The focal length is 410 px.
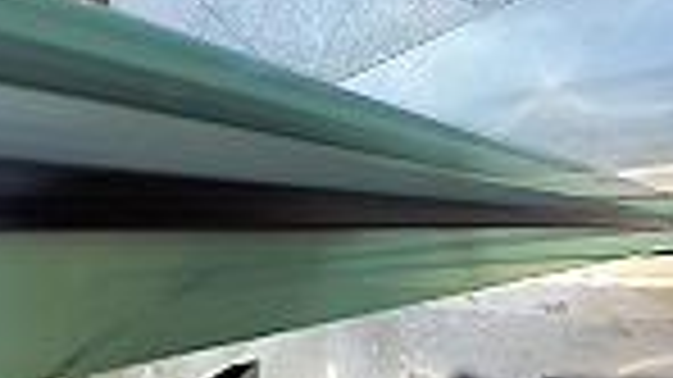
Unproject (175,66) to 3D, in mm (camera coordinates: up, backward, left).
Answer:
(38, -127, 50)

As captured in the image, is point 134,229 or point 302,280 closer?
point 134,229

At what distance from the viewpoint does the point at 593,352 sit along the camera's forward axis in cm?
82.0

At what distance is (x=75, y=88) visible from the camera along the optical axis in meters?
0.11

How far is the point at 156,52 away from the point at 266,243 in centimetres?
6.7

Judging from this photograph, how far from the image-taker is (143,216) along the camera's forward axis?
10.6 cm

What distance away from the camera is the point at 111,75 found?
11.6 cm

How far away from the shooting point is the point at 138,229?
10.6cm

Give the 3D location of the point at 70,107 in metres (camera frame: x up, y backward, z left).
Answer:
(0.021, -0.106, 0.068)

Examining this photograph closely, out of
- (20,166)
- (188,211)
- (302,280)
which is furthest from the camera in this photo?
(302,280)

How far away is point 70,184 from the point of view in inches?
3.83

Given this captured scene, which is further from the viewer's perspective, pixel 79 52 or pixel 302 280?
pixel 302 280

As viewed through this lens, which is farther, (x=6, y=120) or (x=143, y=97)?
(x=143, y=97)

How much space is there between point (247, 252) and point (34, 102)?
0.07 meters

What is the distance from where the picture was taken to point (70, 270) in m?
0.10

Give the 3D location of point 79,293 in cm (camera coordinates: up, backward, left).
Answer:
(-2.5, -9.9, 6.1)

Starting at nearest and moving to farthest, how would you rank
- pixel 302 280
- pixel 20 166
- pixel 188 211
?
pixel 20 166 < pixel 188 211 < pixel 302 280

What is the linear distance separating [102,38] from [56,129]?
0.03 metres

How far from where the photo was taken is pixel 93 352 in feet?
0.34

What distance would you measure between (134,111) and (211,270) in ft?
0.17

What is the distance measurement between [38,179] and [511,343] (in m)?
1.01

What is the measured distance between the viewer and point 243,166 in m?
0.13

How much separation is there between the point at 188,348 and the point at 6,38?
9.4 cm
